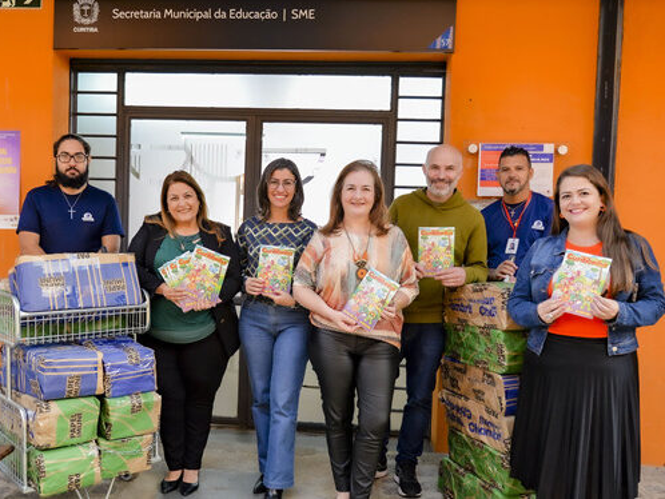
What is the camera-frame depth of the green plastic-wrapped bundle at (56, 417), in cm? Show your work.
Edges: (13, 398), (100, 403)
Real span parallel to the image plane ≈ 39.8 cm
Span in the image = √((100 - 13)² + (403 - 398)²) = 87 px
Focal length ≈ 570 px
Depth = focal length × real span / span in the image = 570 × 39.8 / 87 = 260.8 cm
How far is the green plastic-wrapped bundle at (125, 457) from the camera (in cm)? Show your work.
Edges: (98, 453), (153, 453)
Real span parallel to the image plane ≈ 26.1 cm
Span in the image = 153 - 98 = 55 px
Depth = focal length × real span / span in the image = 570 × 26.1 / 55 = 270.5 cm
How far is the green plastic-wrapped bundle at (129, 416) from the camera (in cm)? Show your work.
Edges: (99, 420), (160, 411)
Real span parallel to the image plane ≈ 29.5 cm
Span in the image = √((160 - 99)² + (420 - 411)²) = 62 px
Depth = focal length × real span / span in the image = 570 × 29.5 / 62 = 271.2 cm
